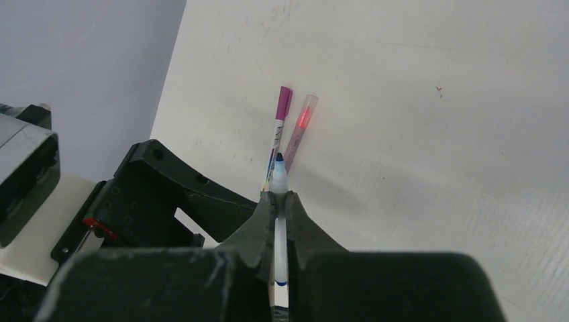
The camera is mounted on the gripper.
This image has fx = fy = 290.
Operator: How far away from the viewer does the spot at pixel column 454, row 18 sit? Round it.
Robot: approximately 25 cm
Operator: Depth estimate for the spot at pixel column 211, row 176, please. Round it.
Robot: approximately 44 cm
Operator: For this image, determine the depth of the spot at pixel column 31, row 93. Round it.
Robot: approximately 49 cm
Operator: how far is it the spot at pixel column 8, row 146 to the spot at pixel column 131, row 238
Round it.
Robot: approximately 7 cm
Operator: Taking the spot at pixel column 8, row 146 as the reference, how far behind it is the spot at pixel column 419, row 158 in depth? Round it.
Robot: approximately 15 cm
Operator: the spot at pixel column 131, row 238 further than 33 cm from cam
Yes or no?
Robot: no
